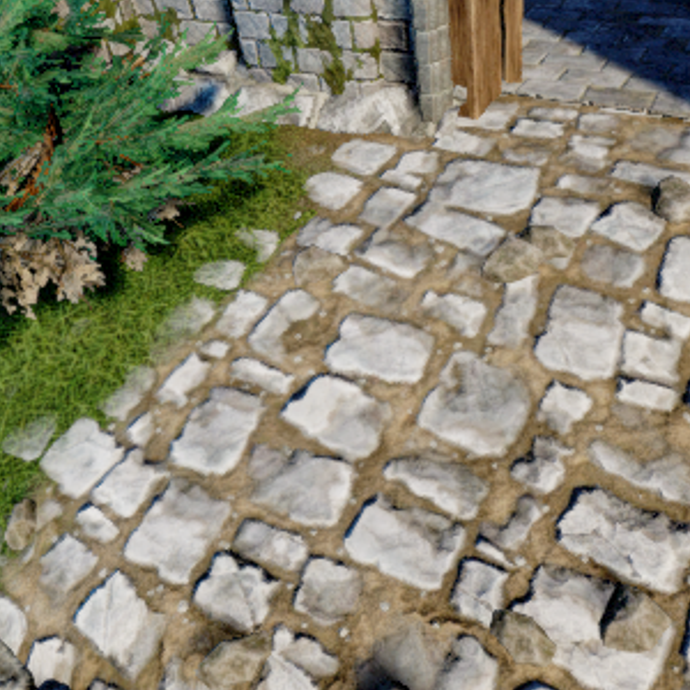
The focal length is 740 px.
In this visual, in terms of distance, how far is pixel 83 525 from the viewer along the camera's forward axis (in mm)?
2874

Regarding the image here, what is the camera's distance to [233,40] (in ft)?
15.4

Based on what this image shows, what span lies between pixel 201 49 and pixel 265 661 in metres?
2.90

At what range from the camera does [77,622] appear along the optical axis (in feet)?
8.74

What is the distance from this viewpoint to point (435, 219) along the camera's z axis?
3.52m

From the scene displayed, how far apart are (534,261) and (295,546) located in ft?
5.03

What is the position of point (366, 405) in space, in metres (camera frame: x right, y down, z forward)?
(0.08, 0.22, 3.00)

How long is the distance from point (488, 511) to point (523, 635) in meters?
0.43

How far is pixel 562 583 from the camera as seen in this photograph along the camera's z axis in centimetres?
248

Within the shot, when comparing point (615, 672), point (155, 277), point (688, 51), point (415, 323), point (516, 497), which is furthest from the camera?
point (688, 51)

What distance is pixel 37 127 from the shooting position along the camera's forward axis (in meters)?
3.33

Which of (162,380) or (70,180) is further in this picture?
(162,380)

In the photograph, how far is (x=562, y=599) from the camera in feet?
8.01

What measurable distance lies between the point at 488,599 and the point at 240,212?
2.26m

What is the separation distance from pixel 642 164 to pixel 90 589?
9.96 ft

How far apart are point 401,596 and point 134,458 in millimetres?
1187

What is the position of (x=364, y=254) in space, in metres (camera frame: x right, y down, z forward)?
(0.09, -0.45, 3.49)

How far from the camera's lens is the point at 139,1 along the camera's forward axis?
4.90m

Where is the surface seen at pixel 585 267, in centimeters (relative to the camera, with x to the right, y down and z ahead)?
(102, -35, 317)

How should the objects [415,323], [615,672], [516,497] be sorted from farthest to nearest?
[415,323] > [516,497] > [615,672]

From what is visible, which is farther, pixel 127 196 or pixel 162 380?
pixel 162 380

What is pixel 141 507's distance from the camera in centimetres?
287

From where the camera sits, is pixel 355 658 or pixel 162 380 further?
pixel 162 380
